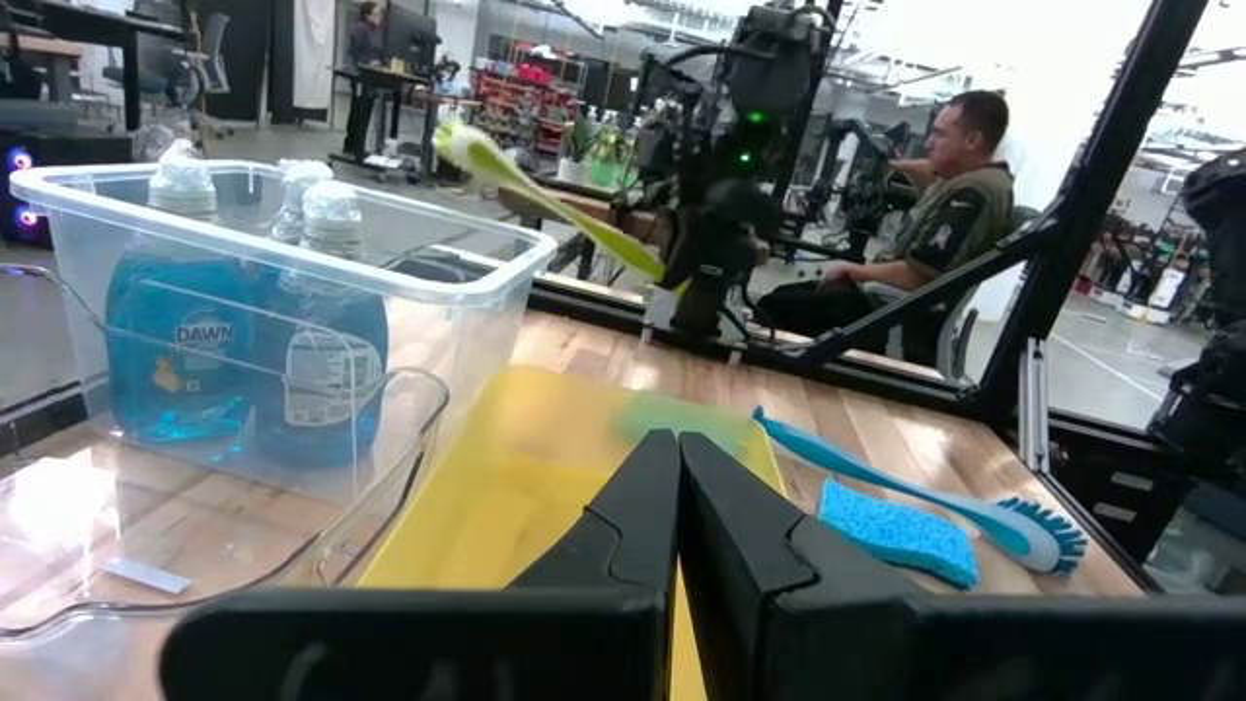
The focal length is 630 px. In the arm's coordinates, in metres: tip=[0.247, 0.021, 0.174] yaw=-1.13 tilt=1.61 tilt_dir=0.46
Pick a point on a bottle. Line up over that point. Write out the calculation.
Bottle: pixel (182, 351)
Where the gripper would land: below the picture
Offset right in the picture: about -0.245 m
Offset up in the picture: about 0.235 m
Picture right, in the arm's axes = (cos(yaw), sin(yaw)) = (cos(-1.13), sin(-1.13)) = (0.427, -0.904)
Picture up, in the arm's axes = (-sin(yaw), cos(yaw)) = (0.904, 0.427)
Move = offset right * picture right + offset up * picture up = -0.245 * (0.427, -0.904) + 0.235 * (0.904, 0.427) = (0.108, 0.322) m
Goal = tip + move = (0.247, 0.021) + (0.108, 0.322) = (0.355, 0.343) m
Distance to move = sqrt(0.108^2 + 0.322^2) = 0.340 m
Lined up to begin with (within 0.02 m)? 0.340 >= 0.02, so no
